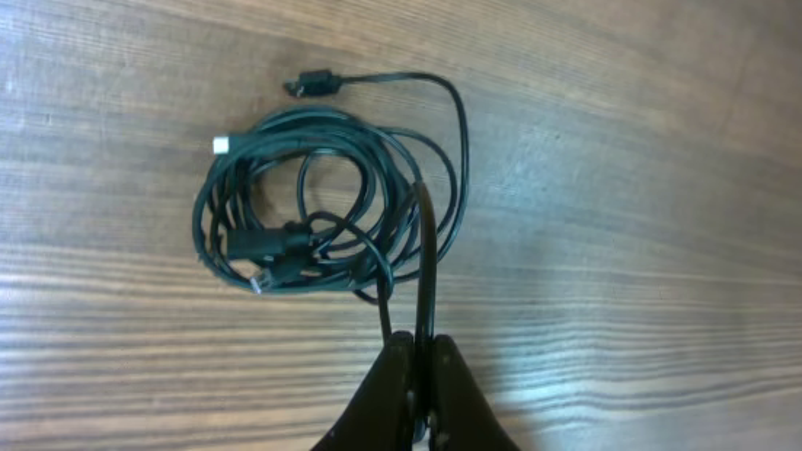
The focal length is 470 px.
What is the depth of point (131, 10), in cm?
21.6
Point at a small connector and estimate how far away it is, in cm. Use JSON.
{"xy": [319, 82], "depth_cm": 25.5}
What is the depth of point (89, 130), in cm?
22.0
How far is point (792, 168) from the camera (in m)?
0.46
